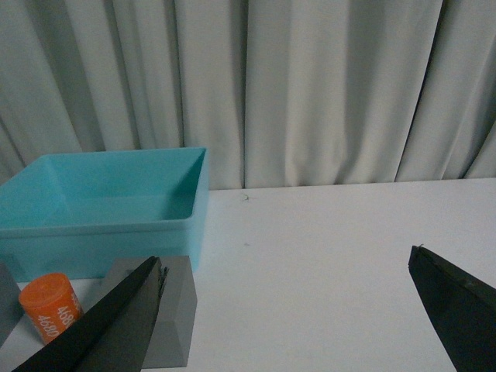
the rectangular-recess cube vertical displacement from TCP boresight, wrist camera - down 18 cm
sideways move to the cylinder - left 21 cm
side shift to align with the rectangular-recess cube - left 8 cm
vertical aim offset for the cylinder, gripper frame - down 20 cm
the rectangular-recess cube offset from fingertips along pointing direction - 12 cm
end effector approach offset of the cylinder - 14 cm
